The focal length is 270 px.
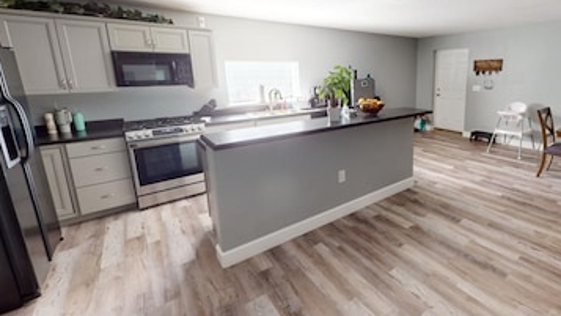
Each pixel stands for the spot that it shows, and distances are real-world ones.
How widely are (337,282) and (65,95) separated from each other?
137 inches

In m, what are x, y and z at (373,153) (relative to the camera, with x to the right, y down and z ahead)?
(1.05, -0.06, 2.74)

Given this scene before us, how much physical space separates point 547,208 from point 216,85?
4.20 meters

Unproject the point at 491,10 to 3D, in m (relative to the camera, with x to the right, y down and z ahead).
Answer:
(2.80, -1.96, 2.73)

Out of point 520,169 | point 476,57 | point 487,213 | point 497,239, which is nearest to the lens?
point 497,239

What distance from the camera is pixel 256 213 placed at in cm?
242

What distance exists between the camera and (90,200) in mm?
3441

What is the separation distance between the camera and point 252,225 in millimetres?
2434

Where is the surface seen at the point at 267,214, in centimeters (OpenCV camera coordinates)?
(0, 44, 246)

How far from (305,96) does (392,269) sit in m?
3.54

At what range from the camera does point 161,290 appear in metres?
2.29

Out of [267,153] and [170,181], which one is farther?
[170,181]

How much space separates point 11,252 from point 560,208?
14.4 ft

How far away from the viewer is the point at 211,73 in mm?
3876

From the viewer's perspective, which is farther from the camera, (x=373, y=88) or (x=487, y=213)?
(x=373, y=88)

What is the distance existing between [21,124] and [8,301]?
112 centimetres

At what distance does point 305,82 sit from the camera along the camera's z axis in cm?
480

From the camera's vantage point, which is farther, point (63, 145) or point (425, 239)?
point (63, 145)

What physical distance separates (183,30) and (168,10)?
1.62 feet

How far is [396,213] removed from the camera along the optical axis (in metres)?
2.62

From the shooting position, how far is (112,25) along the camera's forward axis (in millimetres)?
3395

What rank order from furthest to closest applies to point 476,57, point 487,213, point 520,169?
1. point 476,57
2. point 520,169
3. point 487,213

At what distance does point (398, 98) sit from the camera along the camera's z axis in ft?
18.8
